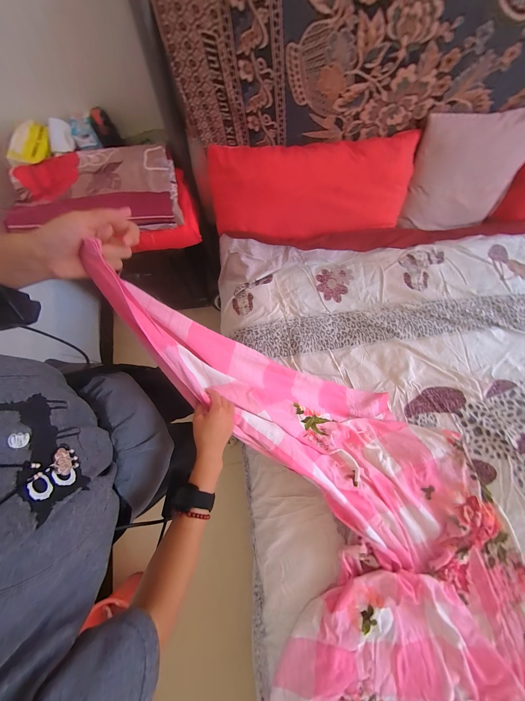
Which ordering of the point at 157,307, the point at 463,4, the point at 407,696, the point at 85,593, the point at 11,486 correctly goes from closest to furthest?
the point at 11,486
the point at 85,593
the point at 157,307
the point at 463,4
the point at 407,696

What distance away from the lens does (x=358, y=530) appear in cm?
62.8

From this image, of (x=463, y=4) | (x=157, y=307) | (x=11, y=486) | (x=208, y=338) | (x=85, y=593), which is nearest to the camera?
(x=11, y=486)

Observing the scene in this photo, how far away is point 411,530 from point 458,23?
1.363m

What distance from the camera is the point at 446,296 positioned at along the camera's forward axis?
0.879 metres

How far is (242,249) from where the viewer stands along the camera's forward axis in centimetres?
87.8

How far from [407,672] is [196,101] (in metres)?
1.672

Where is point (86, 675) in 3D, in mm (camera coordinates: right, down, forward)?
(-122, 225, 159)

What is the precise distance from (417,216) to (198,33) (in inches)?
35.65

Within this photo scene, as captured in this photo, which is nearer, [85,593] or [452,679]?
[85,593]

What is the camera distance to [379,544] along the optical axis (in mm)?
628

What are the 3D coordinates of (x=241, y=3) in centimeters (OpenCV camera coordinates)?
(-4.6, -76.9, 50.9)

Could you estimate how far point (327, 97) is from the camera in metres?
0.658

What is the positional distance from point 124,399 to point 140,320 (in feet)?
0.544

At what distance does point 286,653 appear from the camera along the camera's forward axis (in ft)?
2.111

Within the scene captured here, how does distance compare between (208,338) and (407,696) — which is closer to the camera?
(208,338)

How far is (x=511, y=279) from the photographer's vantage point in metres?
0.893

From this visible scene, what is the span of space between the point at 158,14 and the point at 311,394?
3.248 ft

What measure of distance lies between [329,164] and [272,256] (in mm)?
335

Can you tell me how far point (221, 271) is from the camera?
992 mm

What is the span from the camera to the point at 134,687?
18.1cm

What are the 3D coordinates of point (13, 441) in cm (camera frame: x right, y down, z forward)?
(-18.8, 6.8, 17.3)

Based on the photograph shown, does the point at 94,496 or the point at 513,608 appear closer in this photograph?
the point at 94,496
